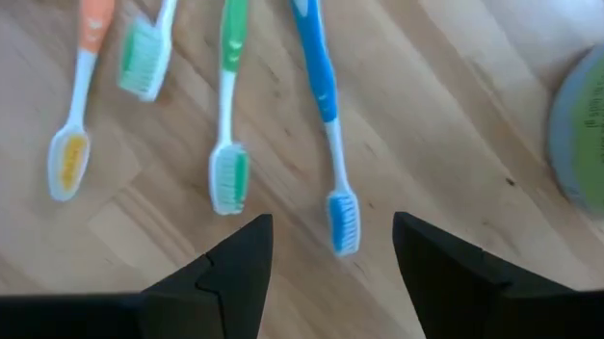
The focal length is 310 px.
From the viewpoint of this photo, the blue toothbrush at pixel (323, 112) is 14.5 centimeters away.
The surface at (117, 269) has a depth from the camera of 14.9 centimeters.
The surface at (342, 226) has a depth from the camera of 14.4 centimeters.
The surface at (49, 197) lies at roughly 14.5 centimeters from the camera.
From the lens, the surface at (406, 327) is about 16.2 centimeters away.
